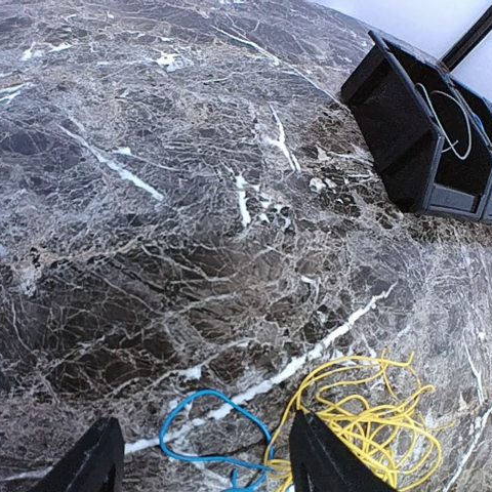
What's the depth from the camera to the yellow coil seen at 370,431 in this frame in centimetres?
18.4 cm
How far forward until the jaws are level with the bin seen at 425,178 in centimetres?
17.3 cm
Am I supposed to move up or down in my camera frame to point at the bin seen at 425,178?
Up
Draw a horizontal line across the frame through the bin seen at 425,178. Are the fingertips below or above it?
Below
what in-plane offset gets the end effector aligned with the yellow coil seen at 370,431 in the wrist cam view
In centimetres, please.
10.5 cm right and 9.4 cm down
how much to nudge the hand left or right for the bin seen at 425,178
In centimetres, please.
17.4 cm right
